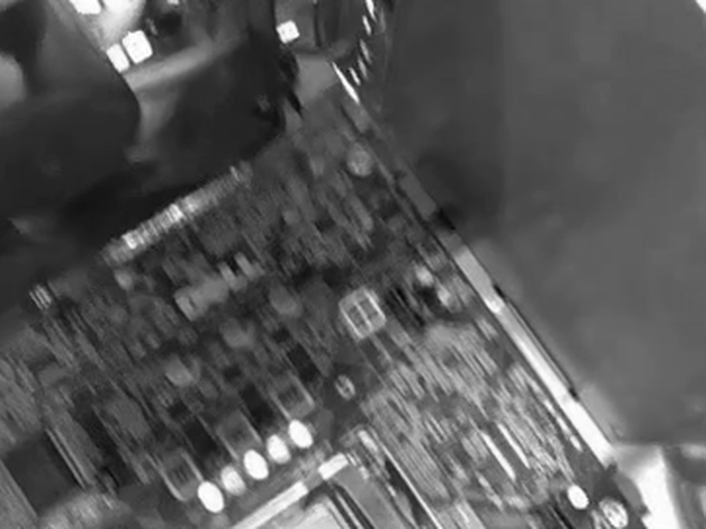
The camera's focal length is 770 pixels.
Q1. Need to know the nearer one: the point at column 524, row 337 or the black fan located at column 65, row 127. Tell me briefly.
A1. The black fan located at column 65, row 127.

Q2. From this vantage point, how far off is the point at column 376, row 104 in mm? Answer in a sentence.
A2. The depth is 242mm.

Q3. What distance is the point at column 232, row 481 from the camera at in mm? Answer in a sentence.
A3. The depth is 213mm.

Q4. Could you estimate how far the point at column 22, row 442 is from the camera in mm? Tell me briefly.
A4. Roughly 219mm.

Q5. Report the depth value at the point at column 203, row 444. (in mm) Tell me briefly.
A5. About 223mm from the camera.

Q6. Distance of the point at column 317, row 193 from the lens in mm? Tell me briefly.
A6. Somewhere near 242mm.

